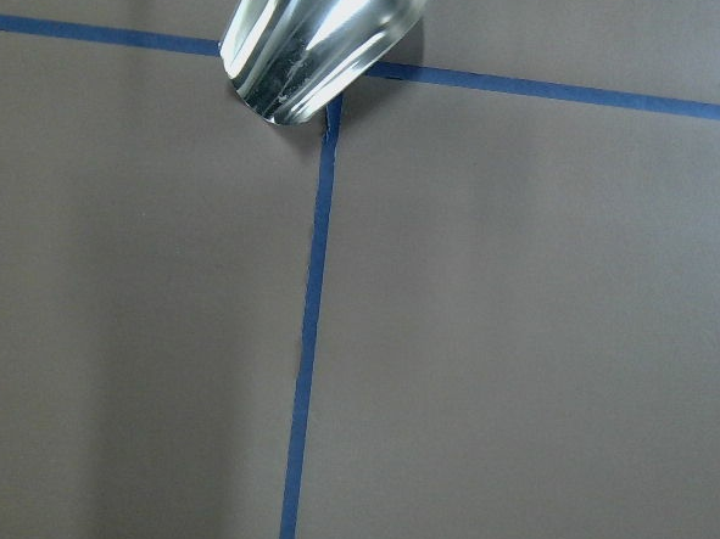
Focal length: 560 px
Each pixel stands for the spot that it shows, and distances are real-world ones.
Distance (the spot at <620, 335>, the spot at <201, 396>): 0.283 meters
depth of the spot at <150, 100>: 0.361 meters
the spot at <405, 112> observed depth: 0.368 meters
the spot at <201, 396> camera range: 0.369 meters
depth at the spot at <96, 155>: 0.361 meters
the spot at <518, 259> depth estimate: 0.374 meters
